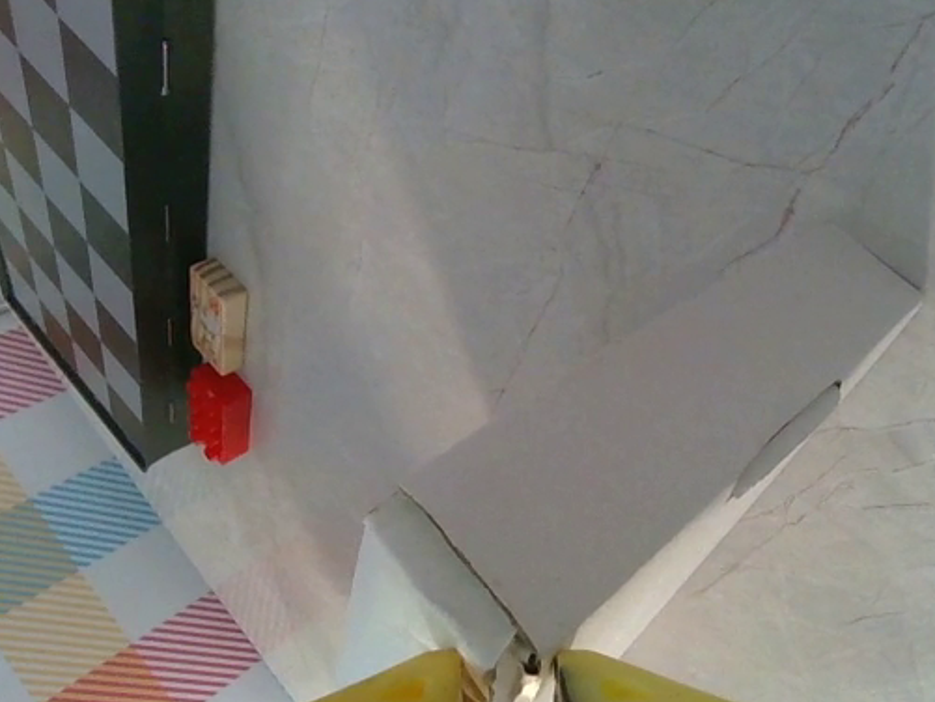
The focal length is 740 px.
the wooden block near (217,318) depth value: 37.3 cm
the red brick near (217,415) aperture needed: 3.6 cm
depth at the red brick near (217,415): 41.9 cm
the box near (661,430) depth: 11.1 cm
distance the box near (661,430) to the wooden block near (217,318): 31.6 cm
